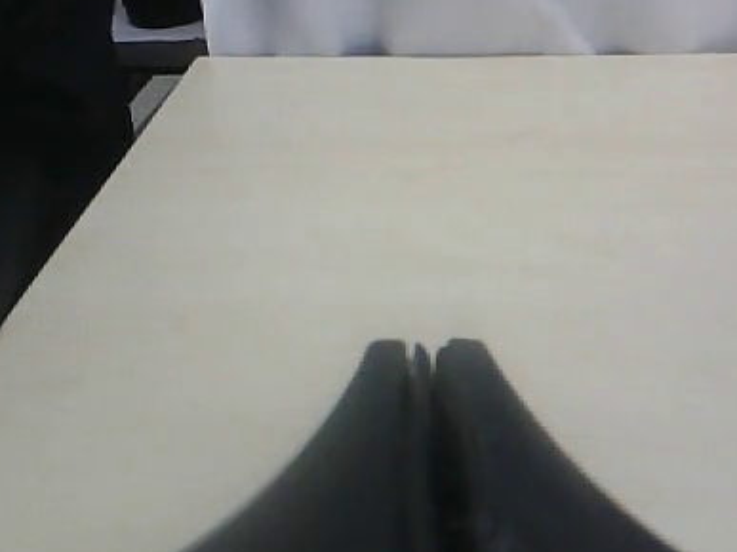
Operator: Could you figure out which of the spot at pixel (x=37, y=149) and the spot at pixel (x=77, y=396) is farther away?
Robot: Depth comparison of the spot at pixel (x=37, y=149) and the spot at pixel (x=77, y=396): the farther is the spot at pixel (x=37, y=149).
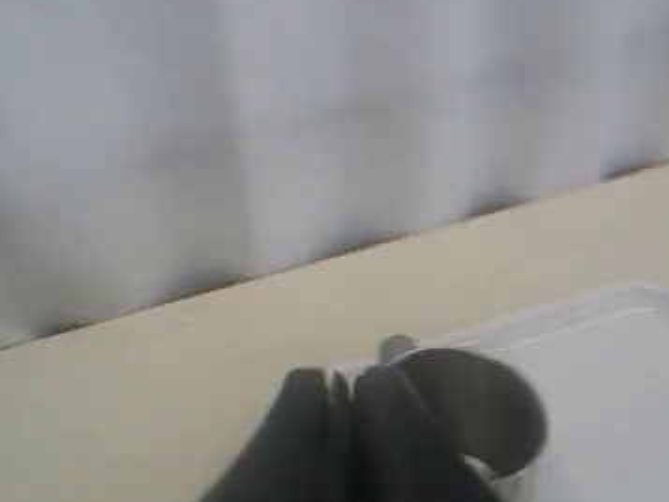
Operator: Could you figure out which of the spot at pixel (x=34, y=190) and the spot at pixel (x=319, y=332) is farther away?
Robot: Depth comparison of the spot at pixel (x=34, y=190) and the spot at pixel (x=319, y=332): the farther is the spot at pixel (x=319, y=332).
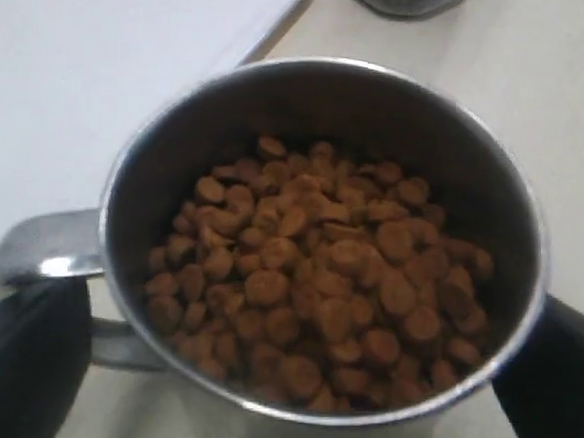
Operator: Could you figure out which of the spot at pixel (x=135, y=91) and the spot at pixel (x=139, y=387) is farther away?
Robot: Depth comparison of the spot at pixel (x=135, y=91) and the spot at pixel (x=139, y=387): the farther is the spot at pixel (x=135, y=91).
